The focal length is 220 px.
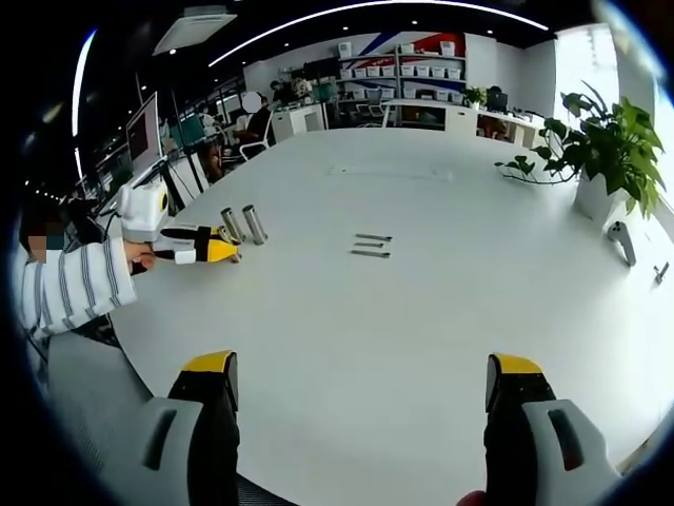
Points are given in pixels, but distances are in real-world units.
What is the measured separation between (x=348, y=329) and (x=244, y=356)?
11.7 centimetres

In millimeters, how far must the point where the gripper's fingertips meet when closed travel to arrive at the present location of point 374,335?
91

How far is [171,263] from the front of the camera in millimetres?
347

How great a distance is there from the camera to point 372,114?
4.033m

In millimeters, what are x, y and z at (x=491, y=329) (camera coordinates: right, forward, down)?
(149, 195, 75)

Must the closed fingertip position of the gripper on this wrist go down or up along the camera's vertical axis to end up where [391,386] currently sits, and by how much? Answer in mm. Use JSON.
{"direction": "down", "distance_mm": 51}

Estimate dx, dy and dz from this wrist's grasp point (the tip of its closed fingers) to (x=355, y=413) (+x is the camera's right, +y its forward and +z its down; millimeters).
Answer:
(0, 32, 70)

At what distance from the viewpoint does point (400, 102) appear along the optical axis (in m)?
2.443

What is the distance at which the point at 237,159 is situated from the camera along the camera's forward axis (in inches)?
76.67

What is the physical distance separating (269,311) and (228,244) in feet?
0.402

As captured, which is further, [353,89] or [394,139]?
[353,89]

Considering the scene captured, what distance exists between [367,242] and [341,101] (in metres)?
5.358

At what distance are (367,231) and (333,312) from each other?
5.79 inches

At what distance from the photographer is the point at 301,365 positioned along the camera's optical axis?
196 millimetres

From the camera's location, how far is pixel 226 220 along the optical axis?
1.057 ft

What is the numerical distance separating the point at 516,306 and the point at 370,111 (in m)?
4.965

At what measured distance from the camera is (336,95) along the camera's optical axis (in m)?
4.158

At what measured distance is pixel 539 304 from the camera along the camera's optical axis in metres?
0.200

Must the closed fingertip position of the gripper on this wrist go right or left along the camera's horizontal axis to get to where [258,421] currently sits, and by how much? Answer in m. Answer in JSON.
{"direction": "left", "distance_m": 0.089}

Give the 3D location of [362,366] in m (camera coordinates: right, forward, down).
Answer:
(0.011, 0.190, 0.100)

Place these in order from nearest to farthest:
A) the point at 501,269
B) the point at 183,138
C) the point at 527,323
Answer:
the point at 527,323 → the point at 501,269 → the point at 183,138

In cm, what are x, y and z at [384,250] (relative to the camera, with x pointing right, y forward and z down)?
(4.7, 30.2, -1.1)

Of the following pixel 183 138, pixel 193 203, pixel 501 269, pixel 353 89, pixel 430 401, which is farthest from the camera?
pixel 353 89

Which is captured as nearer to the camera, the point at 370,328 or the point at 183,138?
the point at 370,328

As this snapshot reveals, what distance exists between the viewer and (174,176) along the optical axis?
142.8 cm

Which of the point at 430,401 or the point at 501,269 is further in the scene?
the point at 501,269

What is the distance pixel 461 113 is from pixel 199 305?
293.7 cm
